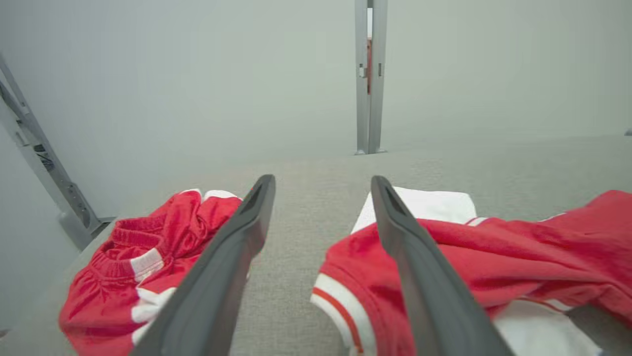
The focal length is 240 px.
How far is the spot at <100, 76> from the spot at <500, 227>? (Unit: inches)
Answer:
About 36.6 inches.
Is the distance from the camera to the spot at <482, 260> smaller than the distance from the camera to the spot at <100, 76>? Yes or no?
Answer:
yes
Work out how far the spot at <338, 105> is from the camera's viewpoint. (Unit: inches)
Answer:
Approximately 28.1 inches.
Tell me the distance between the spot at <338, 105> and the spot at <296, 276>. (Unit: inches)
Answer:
Looks like 22.5 inches.
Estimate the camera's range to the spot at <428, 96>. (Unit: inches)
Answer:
Looks like 28.1 inches.
